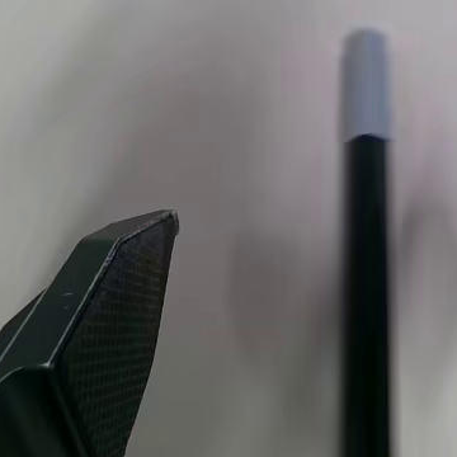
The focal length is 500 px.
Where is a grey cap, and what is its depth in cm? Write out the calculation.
Pixel: (366, 84)
Edges: (340, 86), (388, 85)
Size in the image = √((388 - 340)² + (86 - 85)²) = 48 px
Physical size ≈ 1.5 cm
Distance = focal length · physical size / size in the image = 500 · 1.5 / 48 = 15.6 cm
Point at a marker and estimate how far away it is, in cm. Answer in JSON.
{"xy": [366, 317], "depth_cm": 12.1}
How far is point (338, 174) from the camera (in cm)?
14.0
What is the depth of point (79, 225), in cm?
12.5
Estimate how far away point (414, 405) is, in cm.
11.8
